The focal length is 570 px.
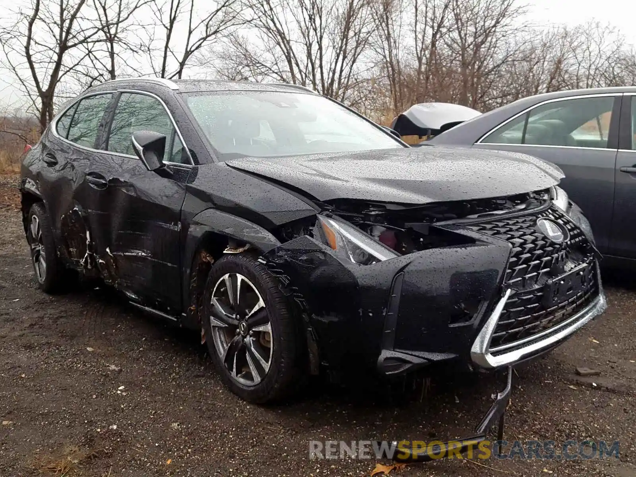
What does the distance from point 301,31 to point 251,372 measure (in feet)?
57.8

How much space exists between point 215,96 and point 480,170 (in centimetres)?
175

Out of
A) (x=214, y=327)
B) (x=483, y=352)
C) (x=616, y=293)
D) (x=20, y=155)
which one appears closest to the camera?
(x=483, y=352)

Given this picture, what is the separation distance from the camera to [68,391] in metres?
2.98

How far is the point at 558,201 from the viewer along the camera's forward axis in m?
2.98

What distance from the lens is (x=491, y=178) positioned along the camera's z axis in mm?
2566

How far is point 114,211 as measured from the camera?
349cm

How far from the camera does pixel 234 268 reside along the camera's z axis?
268 cm

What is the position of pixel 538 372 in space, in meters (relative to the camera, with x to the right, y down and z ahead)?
(1.20, 0.73, 3.08)

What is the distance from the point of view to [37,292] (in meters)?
4.85

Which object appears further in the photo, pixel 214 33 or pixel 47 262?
pixel 214 33

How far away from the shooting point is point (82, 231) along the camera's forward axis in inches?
153

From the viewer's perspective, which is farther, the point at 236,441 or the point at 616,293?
the point at 616,293

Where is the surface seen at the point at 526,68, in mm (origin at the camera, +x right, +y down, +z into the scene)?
(7016, -5716, 19109)

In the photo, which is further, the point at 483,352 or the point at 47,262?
the point at 47,262

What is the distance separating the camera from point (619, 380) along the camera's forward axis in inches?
117

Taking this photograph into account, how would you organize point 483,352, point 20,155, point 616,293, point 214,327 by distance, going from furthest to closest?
point 20,155 > point 616,293 > point 214,327 > point 483,352

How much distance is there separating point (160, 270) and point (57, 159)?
5.56 feet

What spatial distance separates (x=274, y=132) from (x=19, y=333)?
7.34ft

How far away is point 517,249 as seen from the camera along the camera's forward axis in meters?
2.28

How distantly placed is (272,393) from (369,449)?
0.52m

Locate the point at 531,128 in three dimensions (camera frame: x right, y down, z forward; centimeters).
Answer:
(180, -93, 479)

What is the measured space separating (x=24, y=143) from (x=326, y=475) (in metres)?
13.8
